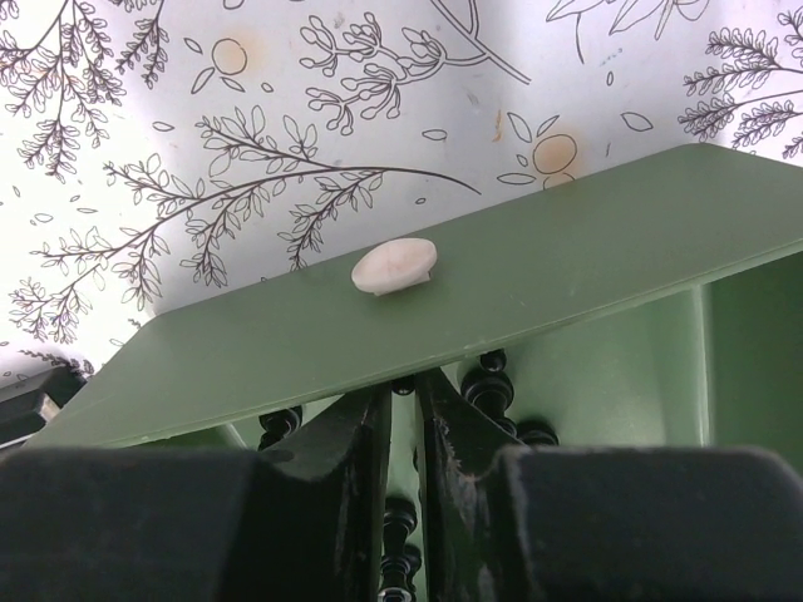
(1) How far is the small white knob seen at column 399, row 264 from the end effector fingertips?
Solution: about 5 cm
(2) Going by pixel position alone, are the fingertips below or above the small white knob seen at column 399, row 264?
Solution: below
